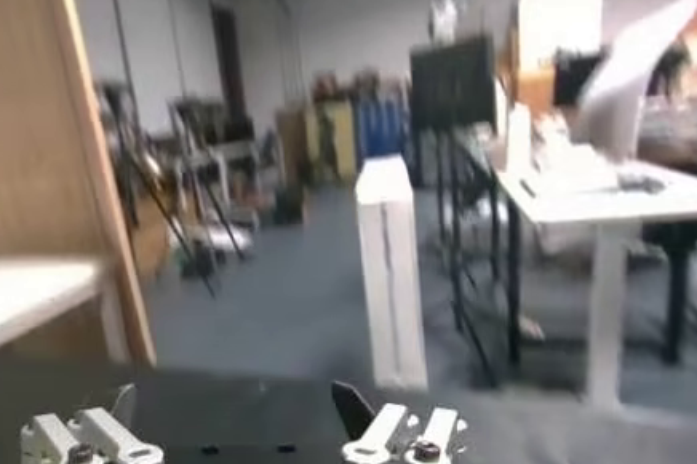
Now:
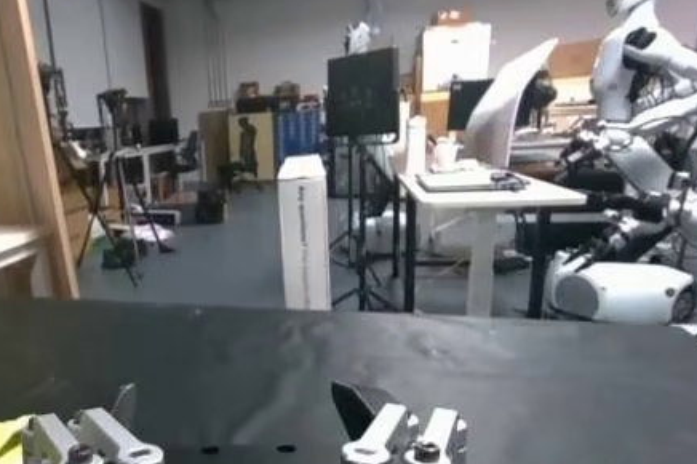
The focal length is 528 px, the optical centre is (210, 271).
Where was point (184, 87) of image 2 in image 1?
[259, 84]
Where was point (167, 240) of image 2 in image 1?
[245, 249]
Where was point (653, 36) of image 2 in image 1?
out of view
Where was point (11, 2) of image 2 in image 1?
[68, 32]
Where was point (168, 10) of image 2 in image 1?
[239, 11]
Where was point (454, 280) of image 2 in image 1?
[569, 281]
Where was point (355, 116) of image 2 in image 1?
[444, 111]
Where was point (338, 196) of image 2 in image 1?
[426, 189]
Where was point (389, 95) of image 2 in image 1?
[482, 87]
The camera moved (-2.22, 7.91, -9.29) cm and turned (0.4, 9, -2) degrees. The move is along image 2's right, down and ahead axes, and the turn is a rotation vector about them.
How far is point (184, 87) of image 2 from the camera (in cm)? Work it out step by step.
Match in image 1: (259, 84)
Lens distortion: small
With the camera's turn undone = (259, 84) rotated by (-0.4, -9, 2) degrees = (182, 89)
Shift in x = 182 - 184 = -2 px, too small to triangulate
Depth ~ 712.4 cm
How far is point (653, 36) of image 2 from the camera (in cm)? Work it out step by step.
Match in image 1: out of view, so can't triangulate
Depth ~ 208.1 cm
